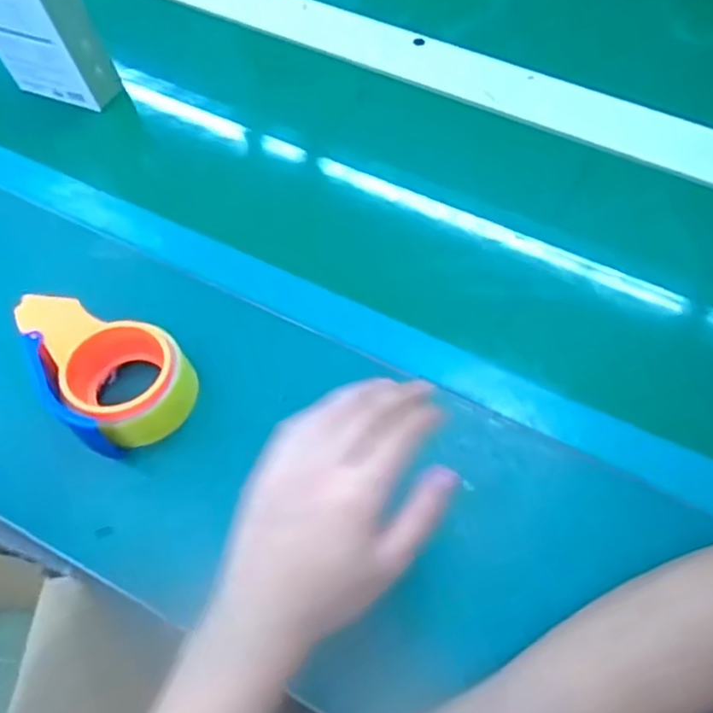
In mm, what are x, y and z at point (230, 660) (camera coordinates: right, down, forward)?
(-59, 149, 330)

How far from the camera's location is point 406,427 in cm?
36.2

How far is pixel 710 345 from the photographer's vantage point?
4.343 ft

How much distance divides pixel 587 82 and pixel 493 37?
205 millimetres

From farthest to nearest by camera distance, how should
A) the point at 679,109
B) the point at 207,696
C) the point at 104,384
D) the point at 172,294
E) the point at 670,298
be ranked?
1. the point at 670,298
2. the point at 679,109
3. the point at 172,294
4. the point at 104,384
5. the point at 207,696

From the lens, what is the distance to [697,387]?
4.608 ft

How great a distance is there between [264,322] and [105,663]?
300 millimetres

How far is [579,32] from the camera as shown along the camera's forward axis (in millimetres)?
1102

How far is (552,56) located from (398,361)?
896 millimetres

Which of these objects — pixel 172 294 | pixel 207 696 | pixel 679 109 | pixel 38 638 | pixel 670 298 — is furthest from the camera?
pixel 670 298

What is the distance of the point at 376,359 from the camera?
573 millimetres

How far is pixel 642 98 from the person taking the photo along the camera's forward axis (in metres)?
1.159

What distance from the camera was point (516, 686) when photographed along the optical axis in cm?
40.2

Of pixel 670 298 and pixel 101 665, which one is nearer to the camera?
pixel 101 665

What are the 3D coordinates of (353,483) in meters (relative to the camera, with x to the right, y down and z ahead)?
(0.000, 0.067, 0.343)

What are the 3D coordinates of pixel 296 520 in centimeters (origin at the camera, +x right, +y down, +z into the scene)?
(-2.8, 8.4, 33.9)

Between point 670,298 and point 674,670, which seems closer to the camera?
point 674,670

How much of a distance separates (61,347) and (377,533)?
1.064ft

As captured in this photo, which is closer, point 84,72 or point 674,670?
point 674,670

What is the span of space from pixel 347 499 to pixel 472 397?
0.757 feet

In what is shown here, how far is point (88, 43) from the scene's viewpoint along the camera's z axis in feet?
2.301

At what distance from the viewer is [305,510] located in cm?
33.9

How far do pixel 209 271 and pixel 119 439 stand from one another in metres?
0.192
